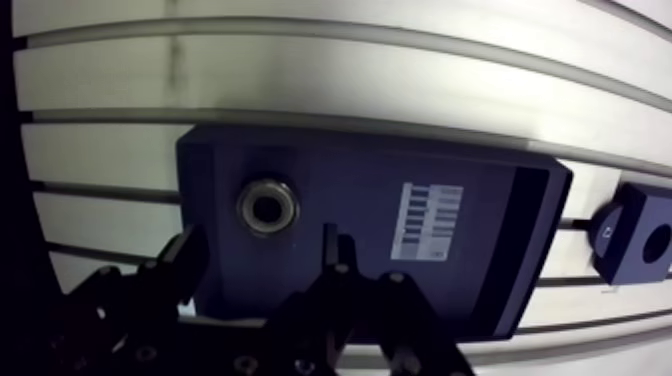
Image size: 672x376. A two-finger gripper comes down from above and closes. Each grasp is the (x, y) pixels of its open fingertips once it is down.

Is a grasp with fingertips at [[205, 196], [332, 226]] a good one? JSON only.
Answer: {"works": false, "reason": "blocked"}

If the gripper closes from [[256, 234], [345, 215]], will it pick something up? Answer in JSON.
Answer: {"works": false, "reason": "slips"}

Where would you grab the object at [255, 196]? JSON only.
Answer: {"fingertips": [[227, 213], [314, 188]]}

